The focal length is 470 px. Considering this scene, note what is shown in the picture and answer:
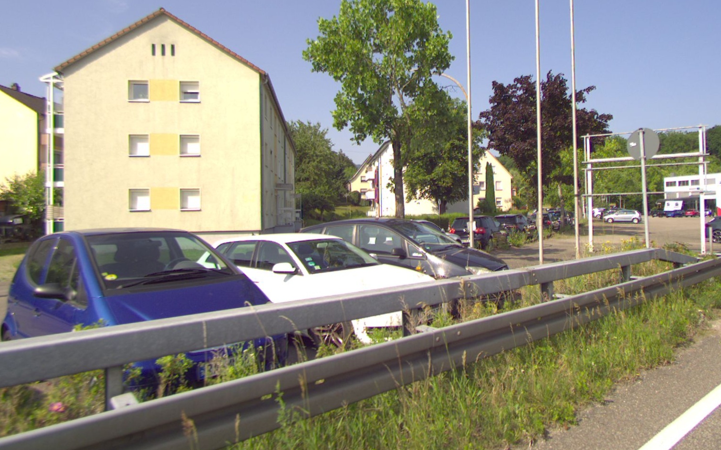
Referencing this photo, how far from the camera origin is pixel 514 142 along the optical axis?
25615 millimetres

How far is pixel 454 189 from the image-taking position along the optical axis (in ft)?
142

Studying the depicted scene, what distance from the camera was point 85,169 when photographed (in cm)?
2336

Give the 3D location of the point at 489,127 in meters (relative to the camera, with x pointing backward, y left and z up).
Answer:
(-28.14, -7.84, 5.71)

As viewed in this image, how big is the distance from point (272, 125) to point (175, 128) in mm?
7893

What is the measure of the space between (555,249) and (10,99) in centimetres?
5437

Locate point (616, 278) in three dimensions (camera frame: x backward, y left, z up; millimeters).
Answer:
(-6328, -3476, -695)

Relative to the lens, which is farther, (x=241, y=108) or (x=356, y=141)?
(x=241, y=108)

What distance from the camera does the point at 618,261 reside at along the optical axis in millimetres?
5703

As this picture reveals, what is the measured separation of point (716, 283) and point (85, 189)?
24908 millimetres

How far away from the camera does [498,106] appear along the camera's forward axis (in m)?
27.6

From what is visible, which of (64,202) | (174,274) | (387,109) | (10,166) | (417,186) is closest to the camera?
(174,274)

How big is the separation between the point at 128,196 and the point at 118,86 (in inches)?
204

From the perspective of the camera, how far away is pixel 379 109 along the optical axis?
1184cm

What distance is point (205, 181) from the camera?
78.1 feet

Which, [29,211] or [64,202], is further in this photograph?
[29,211]

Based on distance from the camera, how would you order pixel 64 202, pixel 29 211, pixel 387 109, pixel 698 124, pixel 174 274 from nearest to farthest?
pixel 174 274 < pixel 387 109 < pixel 698 124 < pixel 64 202 < pixel 29 211

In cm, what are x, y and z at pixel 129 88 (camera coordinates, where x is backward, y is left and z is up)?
(-2362, 1140, 651)

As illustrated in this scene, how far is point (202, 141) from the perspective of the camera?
23.8 meters

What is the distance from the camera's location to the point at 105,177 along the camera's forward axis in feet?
76.9

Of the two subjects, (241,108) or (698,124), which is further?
(241,108)

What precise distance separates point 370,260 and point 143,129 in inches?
809

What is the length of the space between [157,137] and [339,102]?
601 inches
